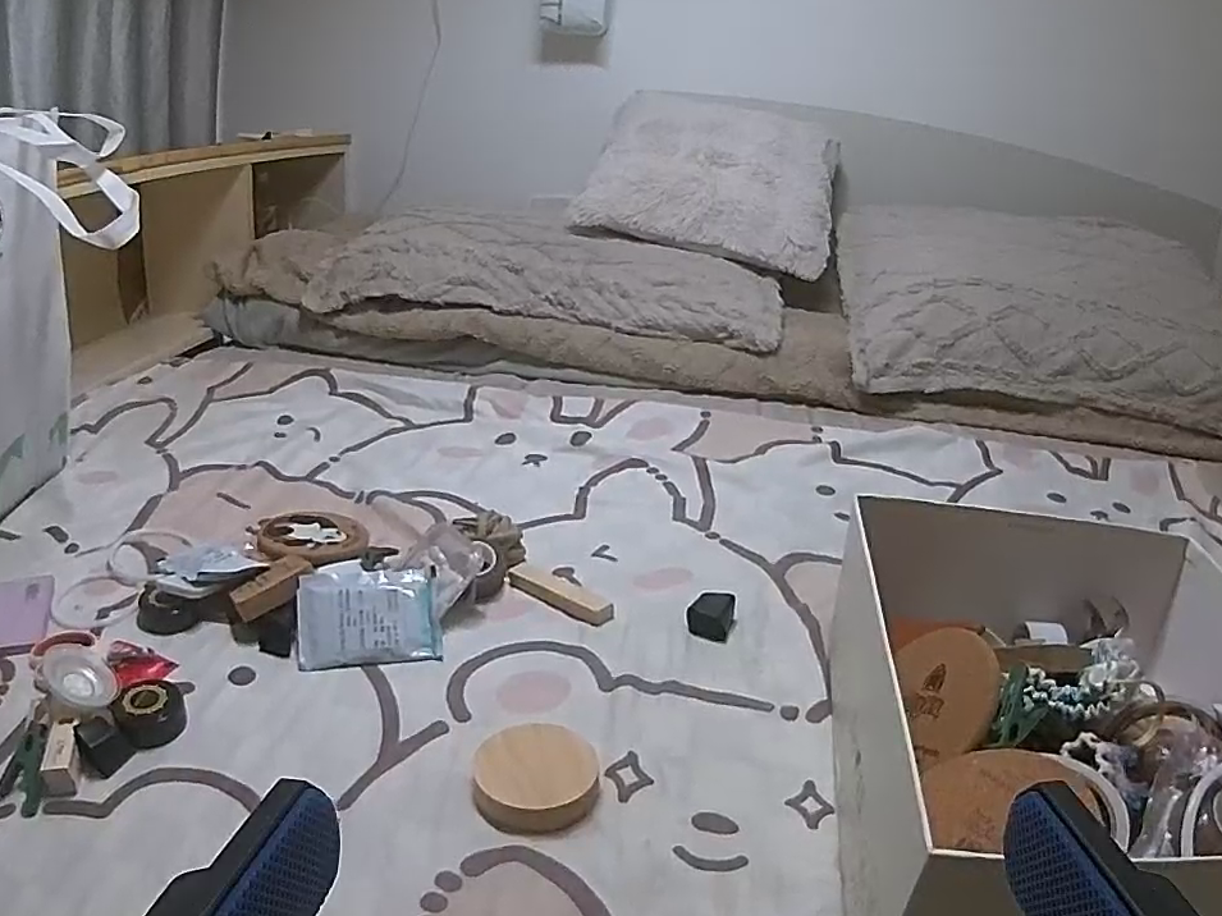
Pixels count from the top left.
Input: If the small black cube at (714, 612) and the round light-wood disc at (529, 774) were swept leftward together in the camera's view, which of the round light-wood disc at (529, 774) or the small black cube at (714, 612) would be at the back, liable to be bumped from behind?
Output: the small black cube
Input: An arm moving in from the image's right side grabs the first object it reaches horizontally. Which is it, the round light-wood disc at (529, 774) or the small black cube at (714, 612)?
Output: the small black cube
